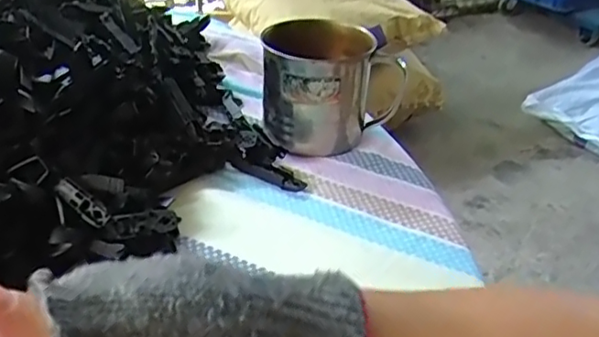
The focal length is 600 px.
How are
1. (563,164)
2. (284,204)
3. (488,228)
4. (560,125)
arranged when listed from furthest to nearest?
(560,125) → (563,164) → (488,228) → (284,204)

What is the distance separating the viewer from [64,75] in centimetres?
43.0

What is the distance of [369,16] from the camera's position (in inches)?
70.46

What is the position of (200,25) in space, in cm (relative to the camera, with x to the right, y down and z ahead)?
(-11.5, -16.6, 69.2)

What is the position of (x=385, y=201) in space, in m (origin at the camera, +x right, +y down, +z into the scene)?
(0.064, 0.024, 0.450)

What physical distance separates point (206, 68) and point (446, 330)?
40.8 centimetres

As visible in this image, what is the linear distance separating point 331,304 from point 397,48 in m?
1.75

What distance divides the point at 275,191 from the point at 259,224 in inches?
1.57

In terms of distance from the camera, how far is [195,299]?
19.0 centimetres

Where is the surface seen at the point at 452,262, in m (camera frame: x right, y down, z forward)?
(0.102, 0.062, 0.397)

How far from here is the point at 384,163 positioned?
0.50 m

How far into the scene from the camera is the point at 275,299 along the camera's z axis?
21.1cm

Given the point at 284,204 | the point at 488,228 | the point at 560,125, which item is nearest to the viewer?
the point at 284,204

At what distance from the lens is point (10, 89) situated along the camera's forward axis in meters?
0.40

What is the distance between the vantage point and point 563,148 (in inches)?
84.59

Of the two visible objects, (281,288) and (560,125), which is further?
(560,125)

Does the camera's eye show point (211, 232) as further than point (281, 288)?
Yes

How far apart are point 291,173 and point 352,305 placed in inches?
9.74

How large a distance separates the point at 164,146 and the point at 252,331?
0.29m

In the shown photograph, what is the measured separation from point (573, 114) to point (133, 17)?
2.07 metres

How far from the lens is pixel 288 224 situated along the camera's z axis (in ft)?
1.40

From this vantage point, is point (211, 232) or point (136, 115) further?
point (136, 115)

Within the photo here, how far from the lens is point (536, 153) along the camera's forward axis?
83.02 inches
